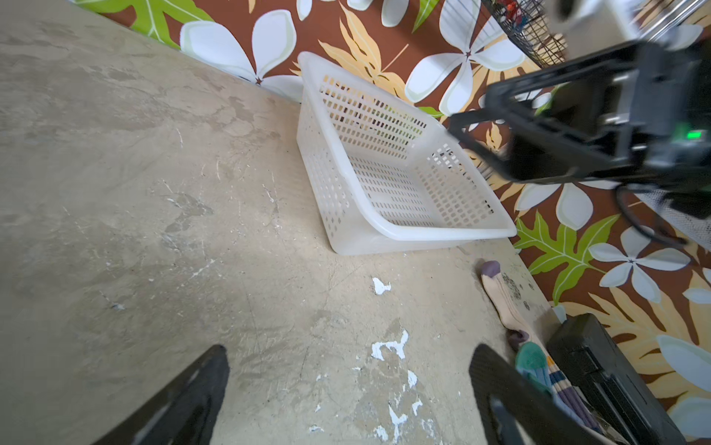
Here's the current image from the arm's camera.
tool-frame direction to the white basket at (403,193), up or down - down
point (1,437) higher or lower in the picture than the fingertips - lower
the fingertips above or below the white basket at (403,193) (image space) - below
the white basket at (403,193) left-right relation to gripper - right
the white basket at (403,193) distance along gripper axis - 37.7 centimetres
